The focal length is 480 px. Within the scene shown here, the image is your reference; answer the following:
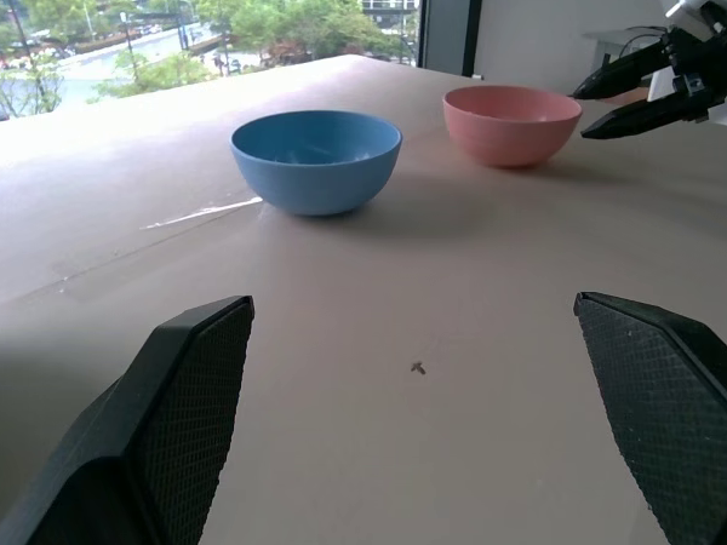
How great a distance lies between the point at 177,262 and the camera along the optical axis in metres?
0.328

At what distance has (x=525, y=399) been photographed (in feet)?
0.729

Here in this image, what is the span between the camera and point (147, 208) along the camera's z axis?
395mm

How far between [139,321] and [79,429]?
234 mm

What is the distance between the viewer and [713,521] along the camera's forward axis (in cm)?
6.1

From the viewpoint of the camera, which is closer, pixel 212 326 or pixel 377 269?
pixel 212 326

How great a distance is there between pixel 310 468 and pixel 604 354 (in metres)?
0.140

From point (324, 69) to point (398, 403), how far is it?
2.466 ft

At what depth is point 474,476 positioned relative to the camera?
0.190 meters

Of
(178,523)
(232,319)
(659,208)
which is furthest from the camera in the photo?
(659,208)

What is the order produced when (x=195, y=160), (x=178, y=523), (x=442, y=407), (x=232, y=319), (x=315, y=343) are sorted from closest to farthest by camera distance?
1. (x=178, y=523)
2. (x=232, y=319)
3. (x=442, y=407)
4. (x=315, y=343)
5. (x=195, y=160)

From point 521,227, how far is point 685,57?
17.3 centimetres

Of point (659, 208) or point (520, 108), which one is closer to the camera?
point (659, 208)

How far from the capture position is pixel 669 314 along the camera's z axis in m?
0.077

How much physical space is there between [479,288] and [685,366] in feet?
0.754

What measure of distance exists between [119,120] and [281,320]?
1.546 feet

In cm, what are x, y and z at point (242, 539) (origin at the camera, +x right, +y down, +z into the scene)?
(-4.3, 9.6, 17.1)

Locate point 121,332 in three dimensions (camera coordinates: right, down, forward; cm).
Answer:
(-13.5, 3.4, 26.9)

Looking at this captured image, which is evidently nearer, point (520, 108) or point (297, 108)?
point (520, 108)

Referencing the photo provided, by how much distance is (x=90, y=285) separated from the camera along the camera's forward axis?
30.7 centimetres

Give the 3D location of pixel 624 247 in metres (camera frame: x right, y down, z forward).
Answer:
(0.186, -0.018, 0.334)

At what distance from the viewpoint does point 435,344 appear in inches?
10.00

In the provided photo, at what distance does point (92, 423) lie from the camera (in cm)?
6.2
